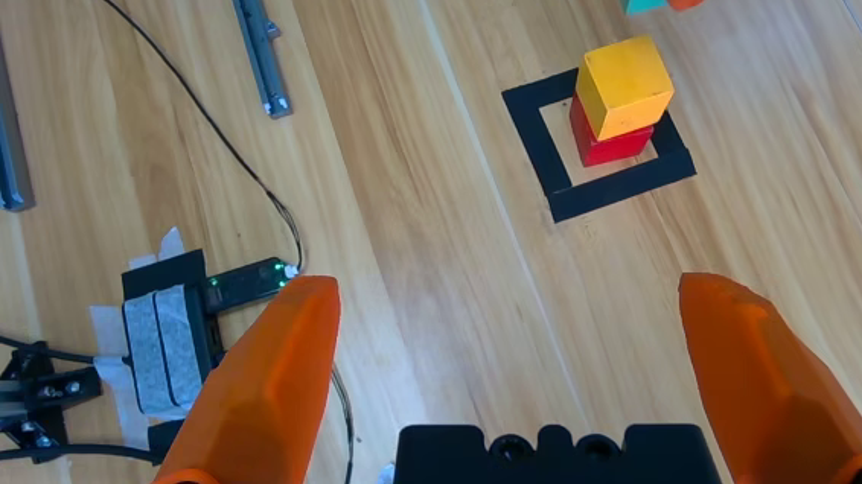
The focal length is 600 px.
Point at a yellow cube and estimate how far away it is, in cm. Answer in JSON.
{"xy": [625, 89], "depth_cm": 33.0}
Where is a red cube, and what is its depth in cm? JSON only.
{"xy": [625, 146], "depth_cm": 38.4}
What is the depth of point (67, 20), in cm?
43.7
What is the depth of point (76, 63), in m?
0.429
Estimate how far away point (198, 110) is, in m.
0.419
